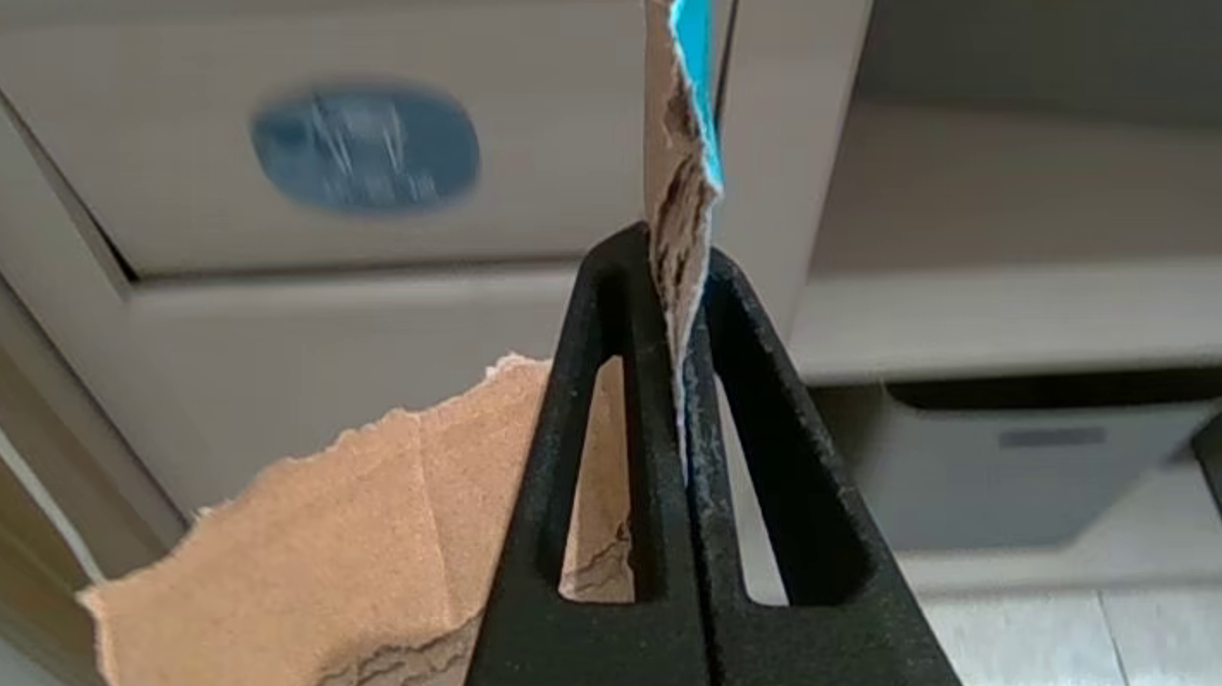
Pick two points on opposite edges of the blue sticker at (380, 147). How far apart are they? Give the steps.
True span ~ 9.9 cm
Edge pixels: (254, 147), (478, 147)
Span in pixels = 478 - 254 = 224 px
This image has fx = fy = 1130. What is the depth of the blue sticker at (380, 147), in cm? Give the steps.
Depth = focal length * true span / span in pixels = 1130 * 9.9 / 224 = 49.9 cm
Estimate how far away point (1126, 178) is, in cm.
77.5
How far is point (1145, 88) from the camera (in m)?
0.767
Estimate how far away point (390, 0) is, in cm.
42.3
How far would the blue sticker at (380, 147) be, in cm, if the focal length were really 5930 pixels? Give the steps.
Depth = focal length * true span / span in pixels = 5930 * 9.9 / 224 = 262.1 cm
